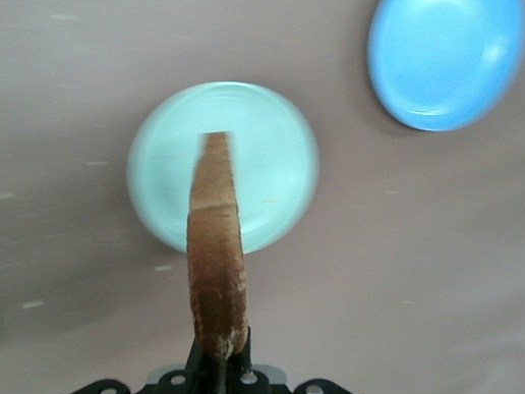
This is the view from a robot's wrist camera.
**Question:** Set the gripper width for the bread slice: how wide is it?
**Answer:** about 0.018 m

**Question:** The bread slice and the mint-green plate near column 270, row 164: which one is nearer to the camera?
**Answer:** the bread slice

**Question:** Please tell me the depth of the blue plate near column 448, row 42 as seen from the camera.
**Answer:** about 0.468 m

